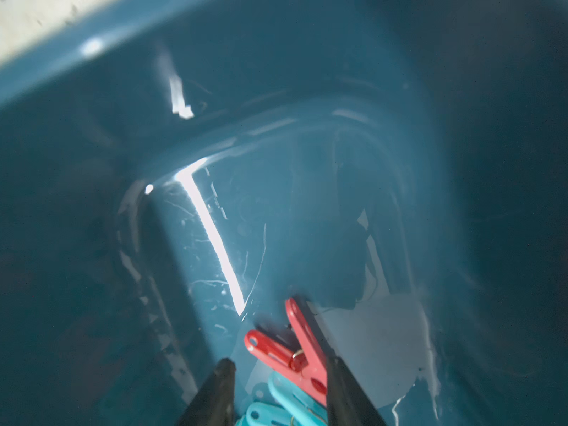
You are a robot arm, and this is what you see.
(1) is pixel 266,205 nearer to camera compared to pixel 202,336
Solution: yes
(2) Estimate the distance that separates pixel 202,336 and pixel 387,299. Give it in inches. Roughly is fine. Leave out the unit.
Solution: 4
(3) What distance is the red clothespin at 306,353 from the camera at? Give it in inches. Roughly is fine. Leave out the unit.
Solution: 4
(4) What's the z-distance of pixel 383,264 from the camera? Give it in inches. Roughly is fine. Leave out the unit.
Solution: 4
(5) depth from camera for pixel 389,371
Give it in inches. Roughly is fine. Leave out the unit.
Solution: 5
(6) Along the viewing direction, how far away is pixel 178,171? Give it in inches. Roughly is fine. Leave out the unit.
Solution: 4
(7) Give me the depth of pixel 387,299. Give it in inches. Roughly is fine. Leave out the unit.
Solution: 4
